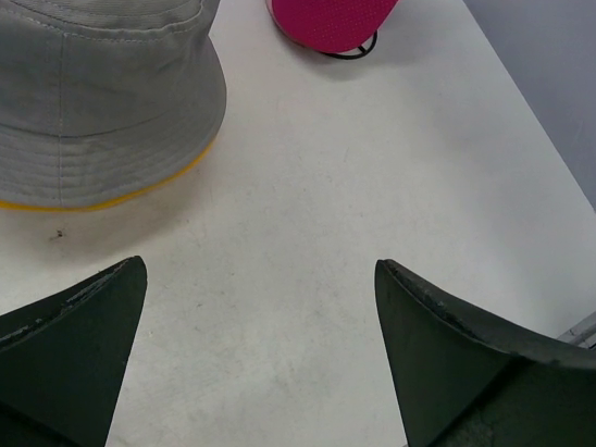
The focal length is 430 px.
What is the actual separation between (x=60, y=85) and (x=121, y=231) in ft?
0.59

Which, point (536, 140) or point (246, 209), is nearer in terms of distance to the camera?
point (246, 209)

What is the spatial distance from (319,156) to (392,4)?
181 mm

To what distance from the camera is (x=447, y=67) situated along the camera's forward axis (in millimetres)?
649

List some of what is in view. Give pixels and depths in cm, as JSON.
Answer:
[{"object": "yellow bucket hat", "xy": [73, 207], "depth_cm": 26.5}]

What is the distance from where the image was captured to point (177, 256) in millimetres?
383

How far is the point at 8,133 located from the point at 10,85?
0.121ft

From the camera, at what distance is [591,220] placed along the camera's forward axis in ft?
2.14

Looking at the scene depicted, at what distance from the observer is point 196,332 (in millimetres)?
365

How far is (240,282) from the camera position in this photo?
39.8cm

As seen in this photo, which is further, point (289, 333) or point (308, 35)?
point (308, 35)

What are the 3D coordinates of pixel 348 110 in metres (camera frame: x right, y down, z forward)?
(0.063, -0.141, 0.534)

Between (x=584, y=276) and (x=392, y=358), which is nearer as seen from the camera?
(x=392, y=358)

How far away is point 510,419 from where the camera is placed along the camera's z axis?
0.217ft

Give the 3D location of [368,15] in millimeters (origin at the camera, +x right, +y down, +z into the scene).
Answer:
(76, -225, 463)

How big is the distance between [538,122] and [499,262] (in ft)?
0.95

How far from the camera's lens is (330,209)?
1.537 feet

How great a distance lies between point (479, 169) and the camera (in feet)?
1.94
